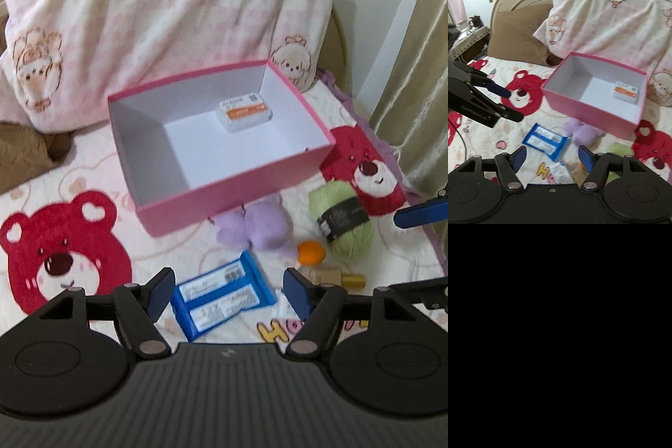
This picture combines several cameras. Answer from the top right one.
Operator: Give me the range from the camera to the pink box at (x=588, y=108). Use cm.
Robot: Approx. 31.7 cm
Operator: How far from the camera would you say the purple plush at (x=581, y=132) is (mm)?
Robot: Approx. 352 mm
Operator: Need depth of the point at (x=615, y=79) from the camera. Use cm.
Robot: Approx. 43.3 cm
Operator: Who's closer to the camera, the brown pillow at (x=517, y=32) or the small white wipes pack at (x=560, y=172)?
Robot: The small white wipes pack
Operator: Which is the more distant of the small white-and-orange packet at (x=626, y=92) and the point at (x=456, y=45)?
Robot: The point at (x=456, y=45)
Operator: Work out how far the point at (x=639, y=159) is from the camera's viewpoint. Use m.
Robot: Approx. 0.301 m
